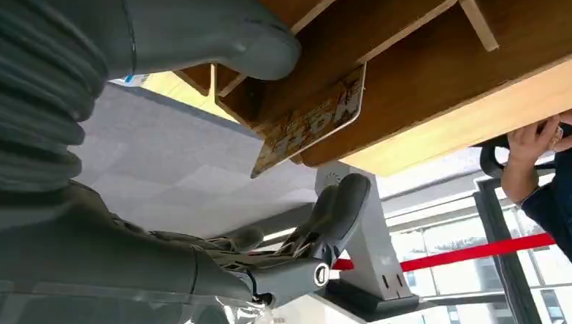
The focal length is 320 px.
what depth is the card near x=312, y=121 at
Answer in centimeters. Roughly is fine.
13 centimeters from the camera.
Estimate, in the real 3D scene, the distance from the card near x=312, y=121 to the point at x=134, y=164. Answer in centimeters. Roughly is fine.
227 centimeters
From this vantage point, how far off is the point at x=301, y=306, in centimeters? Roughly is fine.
It's about 320 centimeters away.
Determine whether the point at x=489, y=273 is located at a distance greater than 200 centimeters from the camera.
yep
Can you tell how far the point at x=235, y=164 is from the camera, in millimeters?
The point at x=235, y=164 sits about 2317 millimeters away.
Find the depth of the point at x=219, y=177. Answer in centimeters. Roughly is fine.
Approximately 248 centimeters.
